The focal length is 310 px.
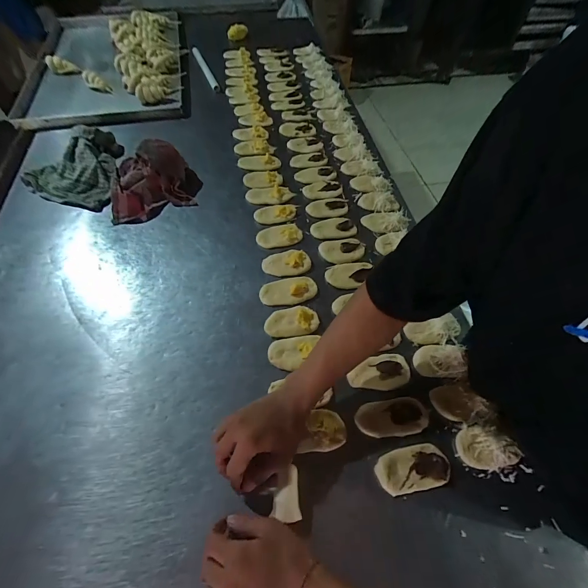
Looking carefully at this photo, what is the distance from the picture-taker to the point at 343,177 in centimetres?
74.7

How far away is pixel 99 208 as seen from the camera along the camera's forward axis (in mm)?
682

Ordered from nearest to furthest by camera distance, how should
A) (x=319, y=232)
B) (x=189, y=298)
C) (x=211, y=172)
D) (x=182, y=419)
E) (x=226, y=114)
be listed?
(x=182, y=419)
(x=189, y=298)
(x=319, y=232)
(x=211, y=172)
(x=226, y=114)

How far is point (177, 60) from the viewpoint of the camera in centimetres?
101.0

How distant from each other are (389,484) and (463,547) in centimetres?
10.7

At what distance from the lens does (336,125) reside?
0.854m

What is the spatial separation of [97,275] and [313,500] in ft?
1.812

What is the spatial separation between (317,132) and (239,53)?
0.491m

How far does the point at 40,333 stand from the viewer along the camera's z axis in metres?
0.520

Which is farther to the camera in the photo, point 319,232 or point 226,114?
point 226,114

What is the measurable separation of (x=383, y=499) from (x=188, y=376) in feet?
1.085

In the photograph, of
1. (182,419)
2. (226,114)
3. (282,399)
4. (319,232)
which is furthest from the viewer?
(226,114)

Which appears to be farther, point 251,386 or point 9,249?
point 9,249

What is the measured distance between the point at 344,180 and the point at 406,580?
0.710 meters

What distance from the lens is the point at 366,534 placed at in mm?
382

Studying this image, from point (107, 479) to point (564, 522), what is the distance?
1.955 feet

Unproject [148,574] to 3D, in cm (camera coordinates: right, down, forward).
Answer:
(-17.1, 32.8, 36.2)

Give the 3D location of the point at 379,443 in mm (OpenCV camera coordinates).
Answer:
(120, 212, 437)

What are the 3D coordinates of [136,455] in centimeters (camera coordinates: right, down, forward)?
(-22.1, 22.6, 43.4)

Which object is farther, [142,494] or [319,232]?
[319,232]

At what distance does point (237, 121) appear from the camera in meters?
0.866

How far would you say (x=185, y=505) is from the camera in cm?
40.2

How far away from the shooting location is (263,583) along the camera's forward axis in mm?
305
